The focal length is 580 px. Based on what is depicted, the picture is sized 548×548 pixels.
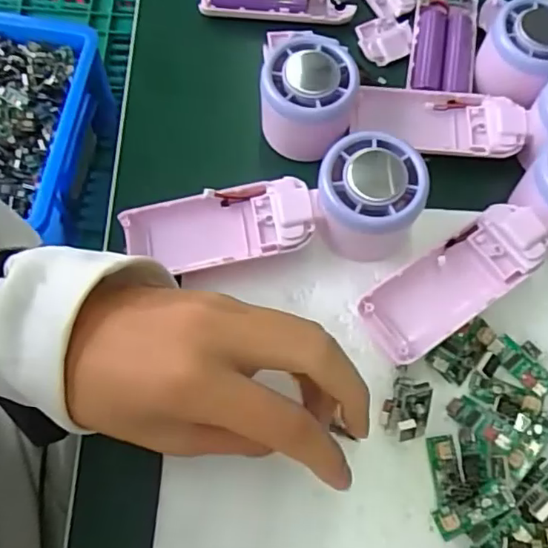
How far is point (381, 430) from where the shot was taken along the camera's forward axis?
11.85 inches

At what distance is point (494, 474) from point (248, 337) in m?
0.157

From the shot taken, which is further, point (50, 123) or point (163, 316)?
point (50, 123)

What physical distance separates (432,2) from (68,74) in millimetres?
422

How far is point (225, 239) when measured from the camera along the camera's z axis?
0.337 m

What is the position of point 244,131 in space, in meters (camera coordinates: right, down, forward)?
(-0.023, -0.114, 0.461)

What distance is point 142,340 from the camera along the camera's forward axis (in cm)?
23.3

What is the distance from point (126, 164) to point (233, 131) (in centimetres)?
9.6

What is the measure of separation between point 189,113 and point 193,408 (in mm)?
296

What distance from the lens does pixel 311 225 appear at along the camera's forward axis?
306 millimetres

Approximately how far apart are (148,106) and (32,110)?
23.0 centimetres

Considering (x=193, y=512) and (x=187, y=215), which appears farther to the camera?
(x=187, y=215)

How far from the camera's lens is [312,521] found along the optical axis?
0.952 ft

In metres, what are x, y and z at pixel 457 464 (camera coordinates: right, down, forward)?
(0.094, 0.097, 0.293)

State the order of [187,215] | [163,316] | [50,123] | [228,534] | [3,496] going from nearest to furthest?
[163,316] < [228,534] < [187,215] < [3,496] < [50,123]

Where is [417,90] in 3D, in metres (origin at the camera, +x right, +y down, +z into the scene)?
(0.092, -0.117, 0.360)

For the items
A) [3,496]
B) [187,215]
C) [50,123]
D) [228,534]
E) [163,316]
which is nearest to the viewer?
[163,316]

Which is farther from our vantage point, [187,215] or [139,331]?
[187,215]

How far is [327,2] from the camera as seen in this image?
0.396 metres

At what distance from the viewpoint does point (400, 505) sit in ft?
0.958

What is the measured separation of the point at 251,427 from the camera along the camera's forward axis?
22.4 cm

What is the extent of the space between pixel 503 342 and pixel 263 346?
15.2 cm

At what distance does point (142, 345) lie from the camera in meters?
0.231
